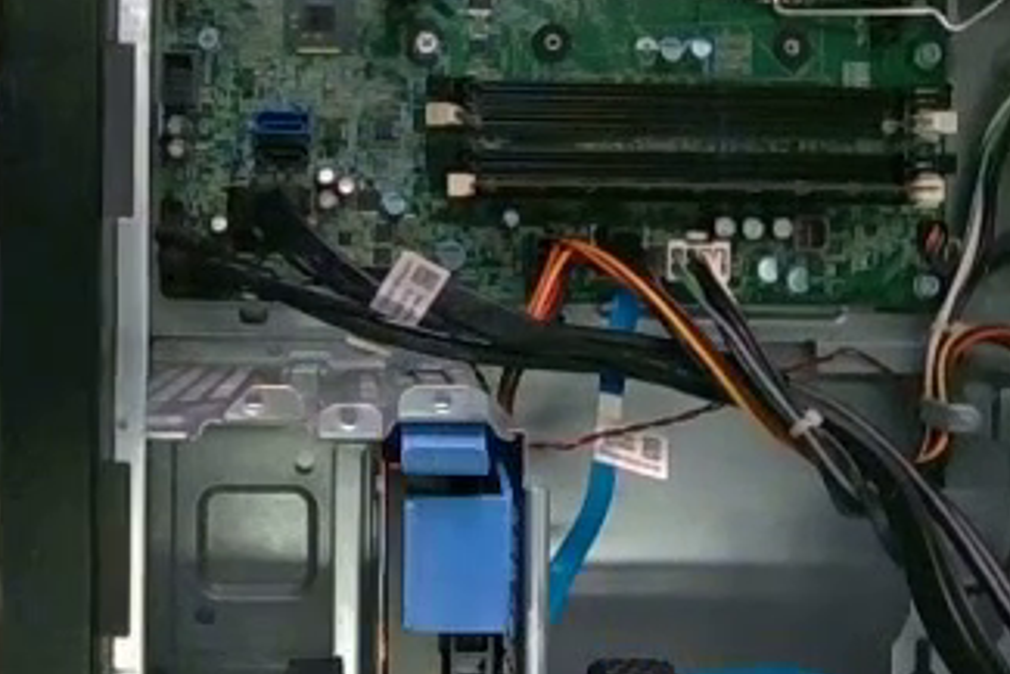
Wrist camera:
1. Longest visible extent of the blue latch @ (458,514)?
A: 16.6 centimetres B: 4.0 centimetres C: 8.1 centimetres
B
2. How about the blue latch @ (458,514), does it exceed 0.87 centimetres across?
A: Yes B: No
A
